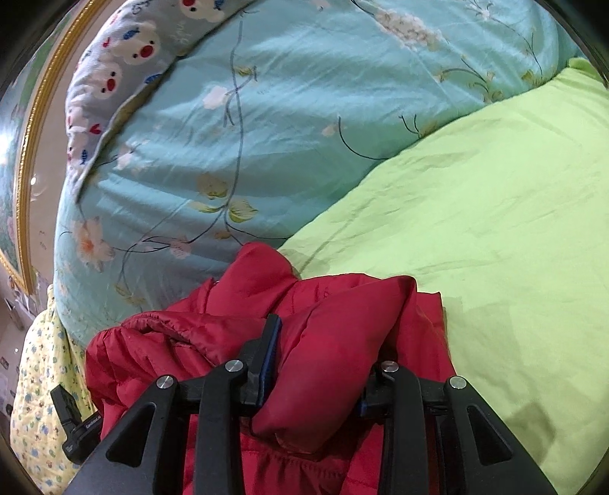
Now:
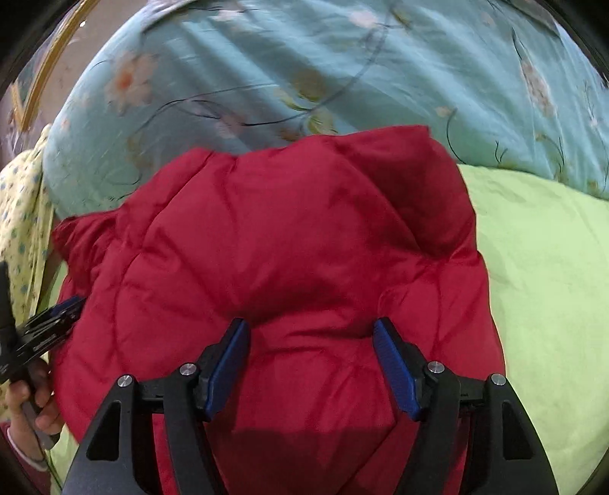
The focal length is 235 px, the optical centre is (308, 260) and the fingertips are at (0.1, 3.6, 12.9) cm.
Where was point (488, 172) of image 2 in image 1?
[410, 152]
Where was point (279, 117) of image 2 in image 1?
[208, 224]
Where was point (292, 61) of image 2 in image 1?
[187, 174]
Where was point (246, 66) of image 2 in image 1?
[160, 197]
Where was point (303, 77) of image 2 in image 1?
[203, 181]
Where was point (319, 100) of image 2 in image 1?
[227, 192]
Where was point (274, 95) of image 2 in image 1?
[193, 208]
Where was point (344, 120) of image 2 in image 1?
[255, 196]
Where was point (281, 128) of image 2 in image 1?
[214, 231]
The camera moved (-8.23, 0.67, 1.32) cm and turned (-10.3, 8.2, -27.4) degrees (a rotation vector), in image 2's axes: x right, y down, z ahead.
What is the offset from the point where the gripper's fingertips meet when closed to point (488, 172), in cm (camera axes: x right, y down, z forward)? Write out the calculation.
Same point in image 1: (410, 152)
Lens distortion: too large to triangulate
Depth by eye ≈ 20.6 cm
Right of the camera ≈ 21.7 cm
Down from the camera ≈ -10.7 cm
From the fingertips = (right, down, depth) - fingertips = (21.7, -10.7, 20.6) - (0.1, 3.6, 12.9) = (21.6, -14.3, 7.7) cm
Between the fingers? no
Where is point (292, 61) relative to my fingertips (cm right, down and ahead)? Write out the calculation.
Same point in image 1: (187, 174)
Lens distortion: too large to triangulate
Depth by eye ≈ 17.5 cm
Right of the camera ≈ -1.7 cm
Down from the camera ≈ -20.4 cm
From the fingertips = (right, down, depth) - fingertips = (-1.7, -20.4, 17.5) - (0.1, 3.6, 12.9) = (-1.8, -24.0, 4.6) cm
Between the fingers? no
